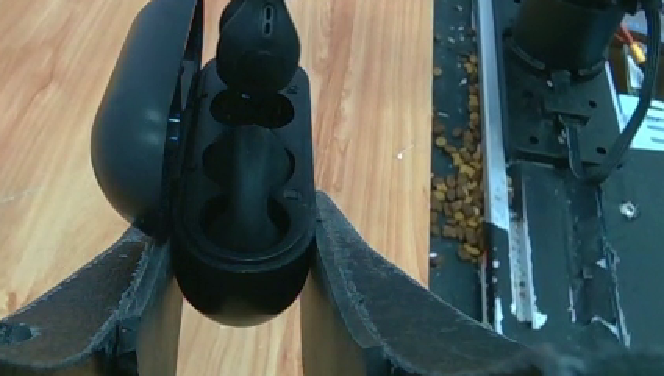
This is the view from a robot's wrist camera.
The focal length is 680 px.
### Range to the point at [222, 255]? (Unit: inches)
4.1

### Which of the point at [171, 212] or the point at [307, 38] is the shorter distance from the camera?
point at [171, 212]

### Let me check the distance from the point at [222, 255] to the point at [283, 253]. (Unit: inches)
0.4

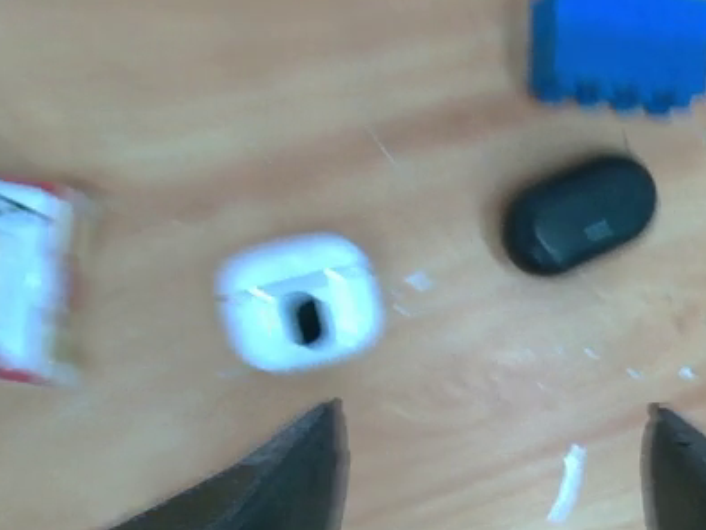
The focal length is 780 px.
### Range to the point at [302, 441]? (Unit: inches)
4.9

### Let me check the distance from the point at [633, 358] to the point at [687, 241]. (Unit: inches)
2.2

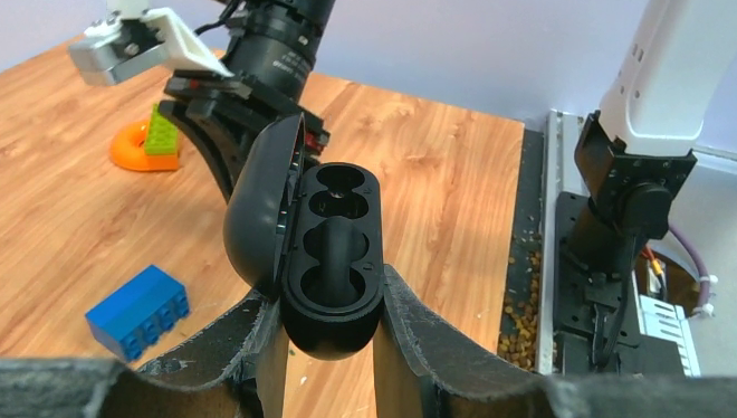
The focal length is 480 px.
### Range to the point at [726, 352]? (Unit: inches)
17.0

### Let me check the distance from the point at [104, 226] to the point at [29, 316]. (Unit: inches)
4.3

